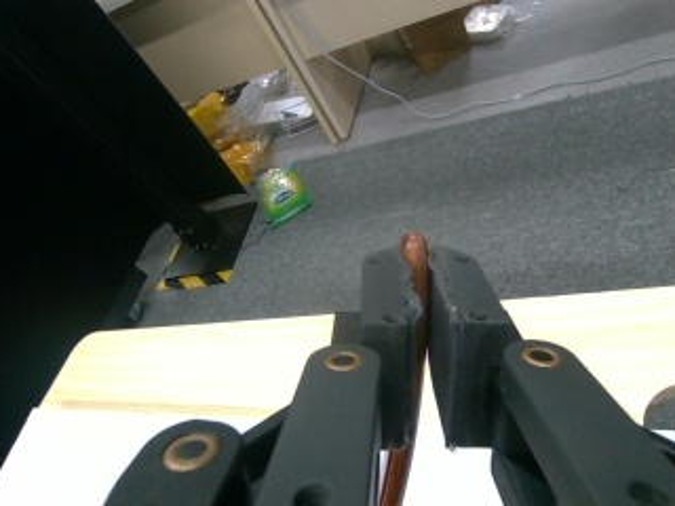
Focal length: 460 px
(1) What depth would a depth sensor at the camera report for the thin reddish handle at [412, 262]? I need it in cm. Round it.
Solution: Somewhere near 11 centimeters.
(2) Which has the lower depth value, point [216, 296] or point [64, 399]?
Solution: The closer one is point [64, 399].
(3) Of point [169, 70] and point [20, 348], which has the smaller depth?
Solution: Pretty sure it's point [20, 348].
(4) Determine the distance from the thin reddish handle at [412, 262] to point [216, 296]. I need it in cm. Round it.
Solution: Somewhere around 144 centimeters.
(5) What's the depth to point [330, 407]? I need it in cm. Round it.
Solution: Close to 6 centimeters.
